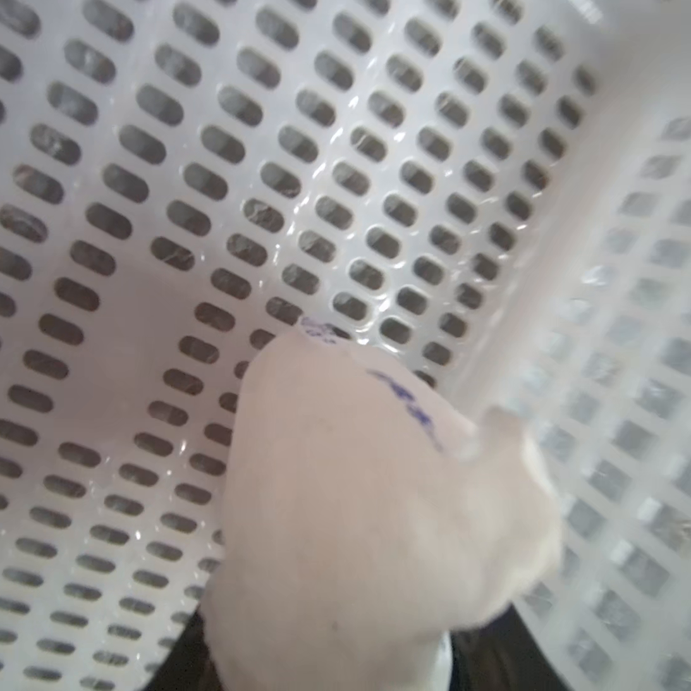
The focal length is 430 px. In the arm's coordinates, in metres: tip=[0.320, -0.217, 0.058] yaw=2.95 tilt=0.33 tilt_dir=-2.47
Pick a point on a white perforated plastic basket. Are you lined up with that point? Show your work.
White perforated plastic basket: at (595, 162)
Spot straight below the gripper: (324, 450)
Gap right in the image ≈ 0.082 m
Gap up in the image ≈ 0.081 m
Image right, in the arm's axes = (cos(yaw), sin(yaw)) = (cos(2.95), sin(2.95)) = (-0.982, 0.190)
Image up, in the arm's axes = (-sin(yaw), cos(yaw)) = (-0.190, -0.982)
Move = gap right × image right + gap up × image up = 0.082 × (-0.982, 0.190) + 0.081 × (-0.190, -0.982) = (-0.096, -0.064) m
Goal = tip + move = (0.320, -0.217) + (-0.096, -0.064) = (0.224, -0.281) m
Length of the move = √((-0.096)² + (-0.064)²) = 0.115 m
Lined up (within 0.02 m)? 0.115 ≥ 0.02, so no
